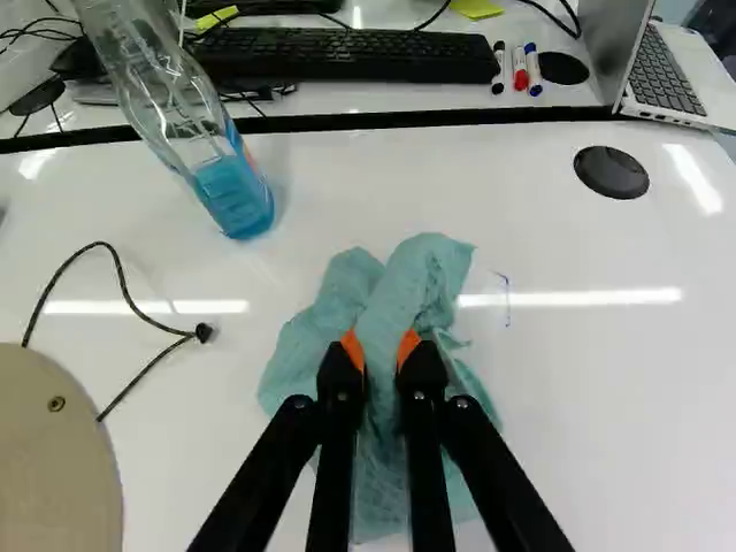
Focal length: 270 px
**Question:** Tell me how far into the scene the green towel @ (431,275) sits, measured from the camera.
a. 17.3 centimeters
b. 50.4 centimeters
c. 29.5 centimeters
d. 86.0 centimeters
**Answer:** a. 17.3 centimeters

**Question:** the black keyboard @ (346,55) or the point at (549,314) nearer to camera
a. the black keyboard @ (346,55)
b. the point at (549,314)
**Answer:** b. the point at (549,314)

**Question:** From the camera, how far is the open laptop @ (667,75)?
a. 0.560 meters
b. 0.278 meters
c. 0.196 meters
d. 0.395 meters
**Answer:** d. 0.395 meters

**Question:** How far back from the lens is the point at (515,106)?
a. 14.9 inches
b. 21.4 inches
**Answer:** a. 14.9 inches

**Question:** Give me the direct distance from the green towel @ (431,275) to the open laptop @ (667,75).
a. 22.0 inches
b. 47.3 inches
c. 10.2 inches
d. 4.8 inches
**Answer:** a. 22.0 inches

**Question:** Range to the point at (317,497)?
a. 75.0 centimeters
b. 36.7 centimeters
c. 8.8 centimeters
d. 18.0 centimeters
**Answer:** c. 8.8 centimeters

